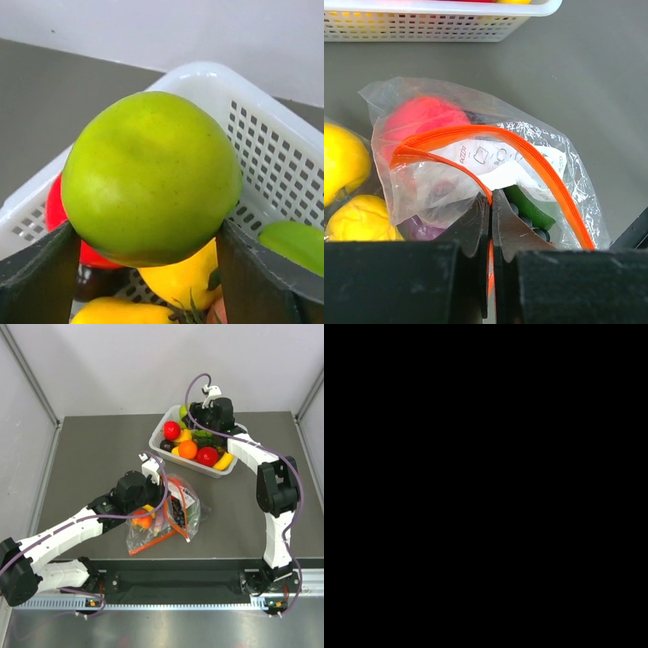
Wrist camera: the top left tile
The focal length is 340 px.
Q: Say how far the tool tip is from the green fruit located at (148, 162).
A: 1.7 inches
